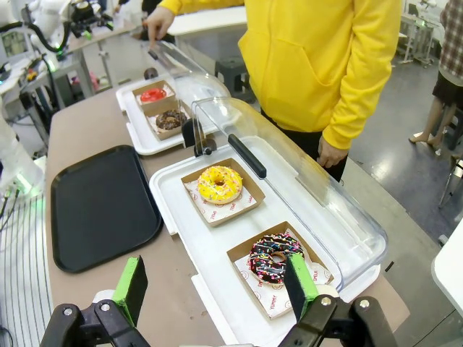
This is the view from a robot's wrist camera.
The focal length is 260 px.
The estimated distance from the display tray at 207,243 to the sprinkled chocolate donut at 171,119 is 41.1 cm.
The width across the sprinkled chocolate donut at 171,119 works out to 8.9 cm.
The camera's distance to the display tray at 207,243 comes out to 48.5 cm.
